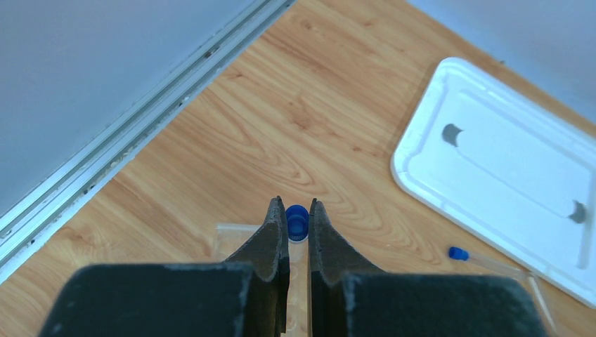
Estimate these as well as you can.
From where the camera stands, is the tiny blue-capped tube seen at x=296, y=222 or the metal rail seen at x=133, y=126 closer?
tiny blue-capped tube
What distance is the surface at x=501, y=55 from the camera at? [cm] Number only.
45.2
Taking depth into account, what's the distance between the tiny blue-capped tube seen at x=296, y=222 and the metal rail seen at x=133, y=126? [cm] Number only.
31.7
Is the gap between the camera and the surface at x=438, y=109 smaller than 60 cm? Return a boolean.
True
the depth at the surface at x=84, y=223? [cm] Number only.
26.3
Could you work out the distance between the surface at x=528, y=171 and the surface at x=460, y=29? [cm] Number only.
23.1
